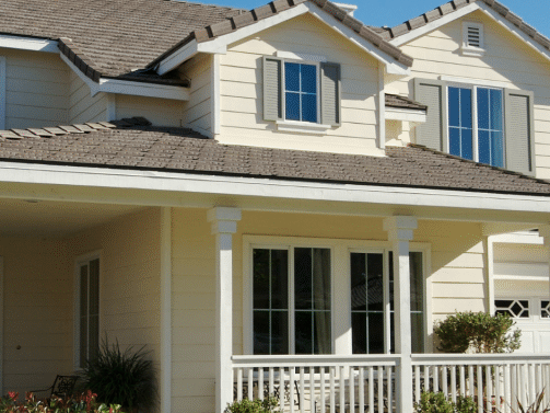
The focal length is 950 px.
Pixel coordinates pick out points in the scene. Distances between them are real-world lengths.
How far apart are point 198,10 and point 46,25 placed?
3411 millimetres

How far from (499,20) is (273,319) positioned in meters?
6.64

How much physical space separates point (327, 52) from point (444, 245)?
3.27m

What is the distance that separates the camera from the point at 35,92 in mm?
13929

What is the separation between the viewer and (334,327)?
1254cm

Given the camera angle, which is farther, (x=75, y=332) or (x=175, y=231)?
(x=75, y=332)

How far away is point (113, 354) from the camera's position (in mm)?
11999

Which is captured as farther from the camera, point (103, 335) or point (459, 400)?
point (103, 335)

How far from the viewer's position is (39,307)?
14.1 m

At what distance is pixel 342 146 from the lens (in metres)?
12.7

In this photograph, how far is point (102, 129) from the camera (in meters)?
11.4

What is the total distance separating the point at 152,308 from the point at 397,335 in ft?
9.79

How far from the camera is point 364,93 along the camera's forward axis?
13039 mm

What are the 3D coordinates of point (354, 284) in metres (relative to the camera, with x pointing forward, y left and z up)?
(12.83, -1.07, -1.05)

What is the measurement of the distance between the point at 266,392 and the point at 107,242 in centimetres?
347

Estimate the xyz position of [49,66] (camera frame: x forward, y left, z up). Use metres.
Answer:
(14.07, 3.34, 2.07)

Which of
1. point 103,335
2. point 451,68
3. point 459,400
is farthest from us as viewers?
point 451,68

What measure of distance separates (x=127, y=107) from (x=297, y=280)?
10.8 feet

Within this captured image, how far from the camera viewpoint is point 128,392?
11.3m

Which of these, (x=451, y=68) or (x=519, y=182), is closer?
(x=519, y=182)

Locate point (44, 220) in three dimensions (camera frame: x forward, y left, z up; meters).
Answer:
(12.38, 3.03, -0.19)

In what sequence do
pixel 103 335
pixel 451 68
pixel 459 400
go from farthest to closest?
pixel 451 68 → pixel 103 335 → pixel 459 400

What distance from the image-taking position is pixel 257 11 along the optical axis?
12.3 meters
